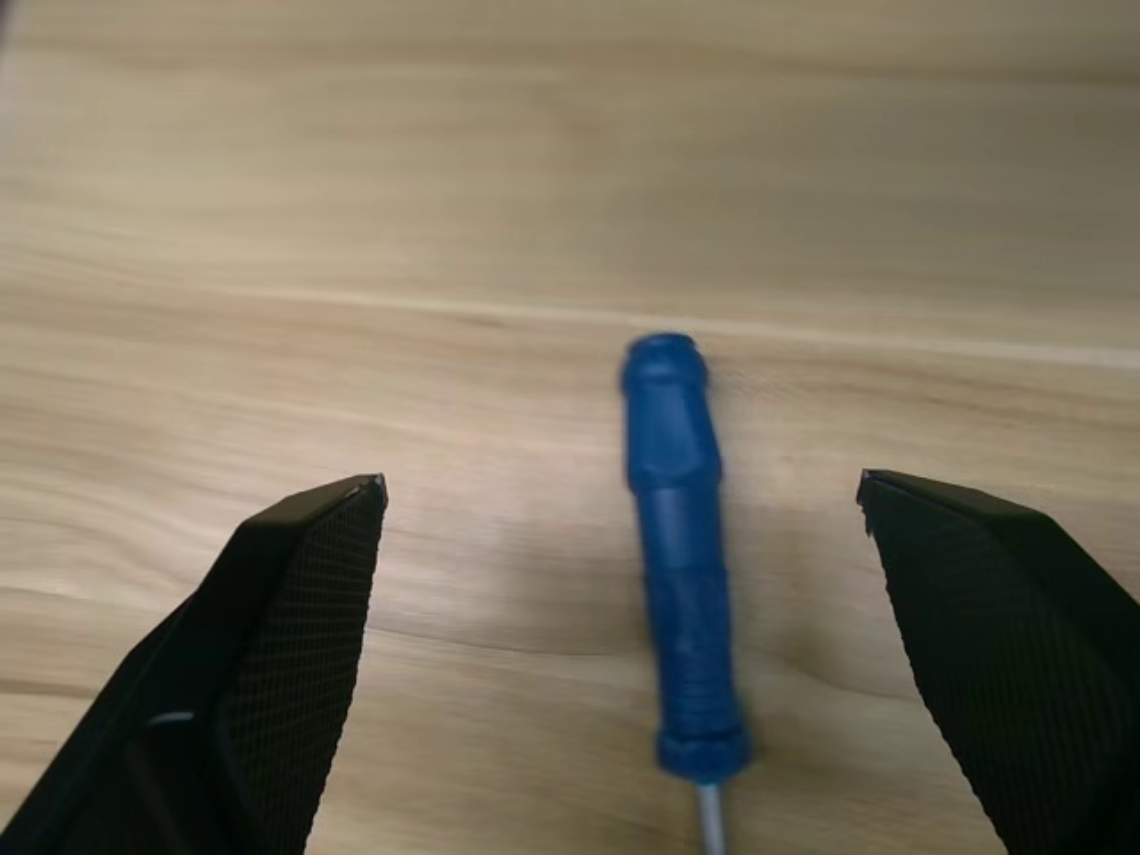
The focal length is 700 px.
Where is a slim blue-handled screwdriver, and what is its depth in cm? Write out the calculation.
Pixel: (670, 440)
Edges: (647, 598), (727, 590)
Size in the image = √((727 − 647)² + (598 − 590)²) = 80 px
Actual size ≈ 1.7 cm
Distance = focal length × actual size / size in the image = 700 × 1.7 / 80 = 14.9 cm
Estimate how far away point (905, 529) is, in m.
0.091
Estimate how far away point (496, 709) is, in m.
0.157
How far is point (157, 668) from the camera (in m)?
0.060
